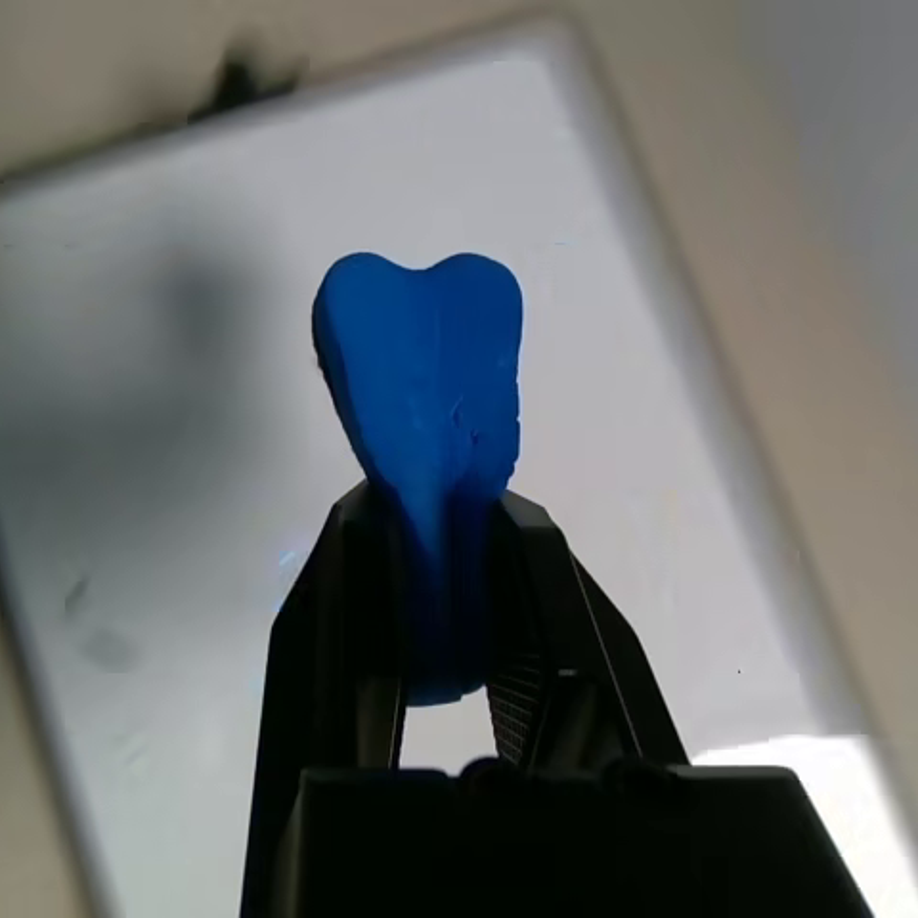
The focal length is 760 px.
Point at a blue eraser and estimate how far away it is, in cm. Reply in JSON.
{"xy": [417, 345], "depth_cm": 12.0}
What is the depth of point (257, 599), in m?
0.218
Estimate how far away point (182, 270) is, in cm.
23.5
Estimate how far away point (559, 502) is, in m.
0.233
